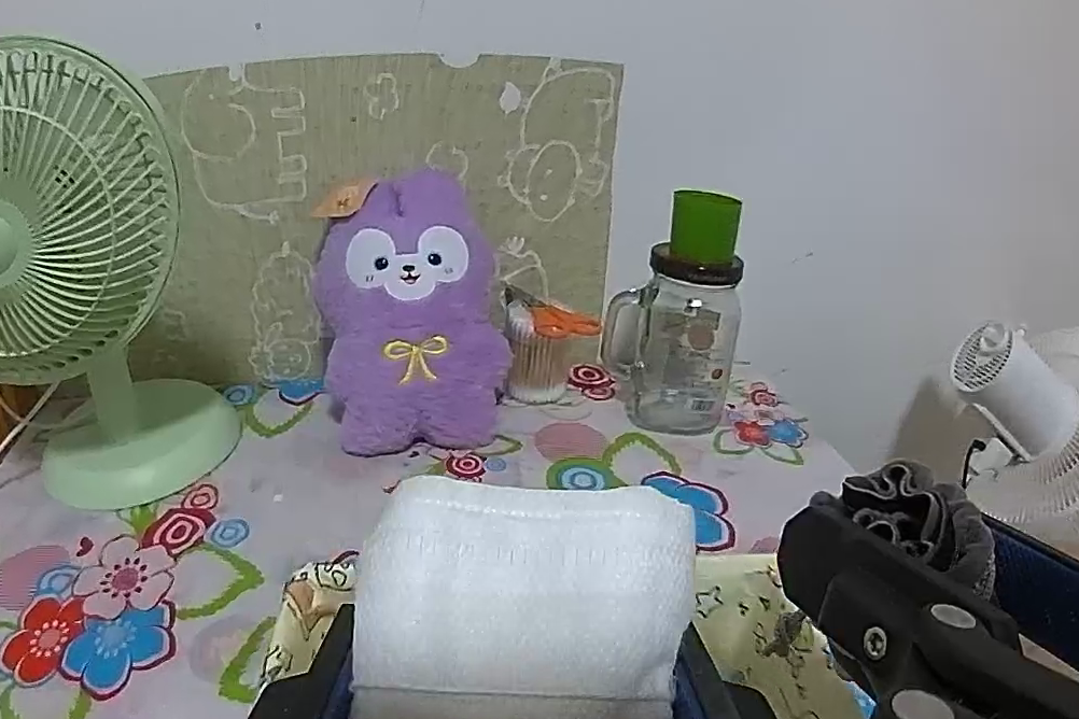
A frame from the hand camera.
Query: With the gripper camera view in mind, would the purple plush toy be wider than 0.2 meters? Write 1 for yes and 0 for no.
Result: 0
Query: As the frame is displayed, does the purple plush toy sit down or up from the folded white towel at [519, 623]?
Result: up
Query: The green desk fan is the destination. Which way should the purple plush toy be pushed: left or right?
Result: left
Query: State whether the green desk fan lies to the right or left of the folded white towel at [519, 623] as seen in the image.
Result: left
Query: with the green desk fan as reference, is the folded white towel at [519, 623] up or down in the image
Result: down
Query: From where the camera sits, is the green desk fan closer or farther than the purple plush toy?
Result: closer
